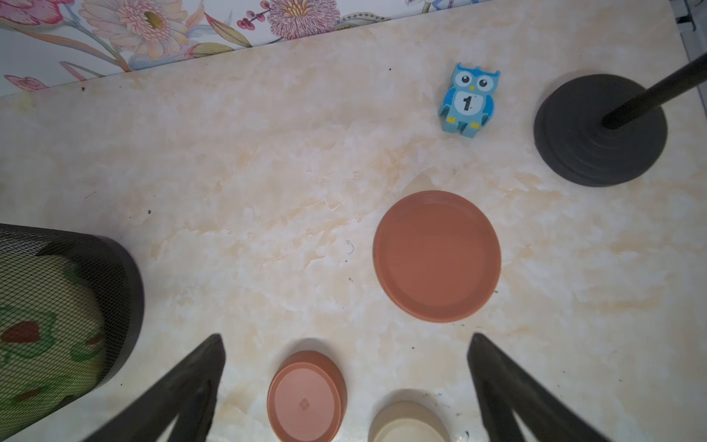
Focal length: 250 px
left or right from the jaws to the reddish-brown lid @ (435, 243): right
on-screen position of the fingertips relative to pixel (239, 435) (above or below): above
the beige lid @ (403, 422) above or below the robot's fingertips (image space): below
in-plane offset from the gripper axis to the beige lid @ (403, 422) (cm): right by 5.5; down by 18.8
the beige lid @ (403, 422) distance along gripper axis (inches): 2.6
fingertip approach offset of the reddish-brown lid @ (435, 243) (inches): 3.0
